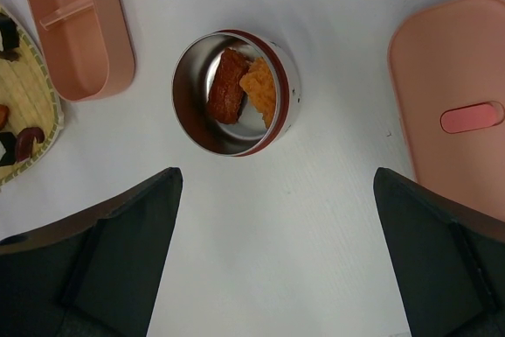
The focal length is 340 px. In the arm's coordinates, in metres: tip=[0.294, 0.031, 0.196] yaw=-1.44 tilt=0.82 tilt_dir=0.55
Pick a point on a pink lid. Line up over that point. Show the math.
Pink lid: at (464, 69)
Going straight down, the gripper lands at: (358, 125)
Offset right in the picture ≈ 0.084 m
Offset up in the picture ≈ 0.049 m
Picture right, in the arm's axes = (cos(yaw), sin(yaw)) = (cos(-1.44), sin(-1.44)) = (0.130, -0.991)
Picture up, in the arm's axes = (-sin(yaw), cos(yaw)) = (0.991, 0.130)
Move = offset right · picture right + offset up · picture up = 0.084 · (0.130, -0.991) + 0.049 · (0.991, 0.130) = (0.059, -0.077) m
Target = tip + move = (0.294, 0.031) + (0.059, -0.077) = (0.353, -0.046) m
Distance to move = √(0.059² + (-0.077)²) = 0.097 m
Lined up already (within 0.02 m)? 0.097 ≥ 0.02, so no
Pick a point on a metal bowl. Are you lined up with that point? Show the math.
Metal bowl: at (245, 137)
Going straight down, the gripper lands at: (358, 125)
Offset right in the picture ≈ -0.114 m
Offset up in the picture ≈ -0.016 m
Picture right, in the arm's axes = (cos(yaw), sin(yaw)) = (cos(-1.44), sin(-1.44)) = (0.130, -0.991)
Picture up, in the arm's axes = (-sin(yaw), cos(yaw)) = (0.991, 0.130)
Move = offset right · picture right + offset up · picture up = -0.114 · (0.130, -0.991) + (-0.016) · (0.991, 0.130) = (-0.031, 0.111) m
Target = tip + move = (0.294, 0.031) + (-0.031, 0.111) = (0.263, 0.142) m
Distance to move = √((-0.031)² + 0.111²) = 0.115 m
Lined up (within 0.02 m)? 0.115 ≥ 0.02, so no
